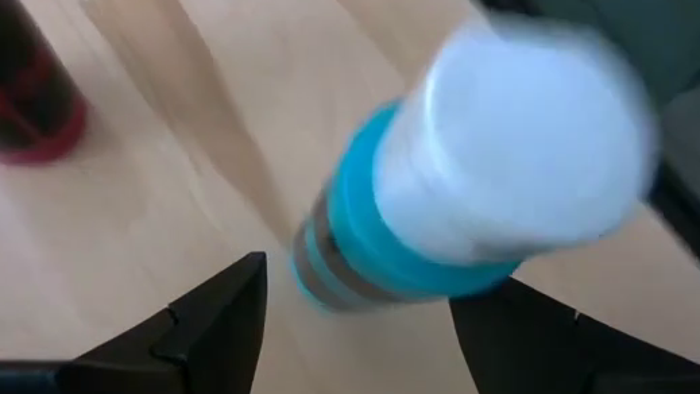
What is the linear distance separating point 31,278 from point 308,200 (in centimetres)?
8.4

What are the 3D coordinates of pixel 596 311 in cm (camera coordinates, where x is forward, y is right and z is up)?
(15.8, 8.7, -4.0)

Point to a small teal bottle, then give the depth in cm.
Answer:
(352, 248), 7.0 cm

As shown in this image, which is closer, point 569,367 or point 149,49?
point 569,367

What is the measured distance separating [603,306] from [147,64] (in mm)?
180

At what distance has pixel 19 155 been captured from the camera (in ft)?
0.389

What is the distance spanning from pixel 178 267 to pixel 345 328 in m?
0.054

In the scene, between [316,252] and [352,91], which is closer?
[316,252]

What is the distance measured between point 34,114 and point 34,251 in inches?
1.57

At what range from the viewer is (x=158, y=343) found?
0.062 meters

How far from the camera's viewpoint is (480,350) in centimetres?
9.0

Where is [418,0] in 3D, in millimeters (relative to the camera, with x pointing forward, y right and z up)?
(180, 27, 79)

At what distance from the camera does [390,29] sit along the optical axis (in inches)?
6.78

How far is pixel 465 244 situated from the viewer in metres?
0.056

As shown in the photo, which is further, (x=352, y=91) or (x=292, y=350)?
(x=352, y=91)

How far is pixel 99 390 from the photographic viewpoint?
0.039 m

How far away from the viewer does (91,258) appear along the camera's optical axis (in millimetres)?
122

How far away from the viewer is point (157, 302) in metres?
0.123
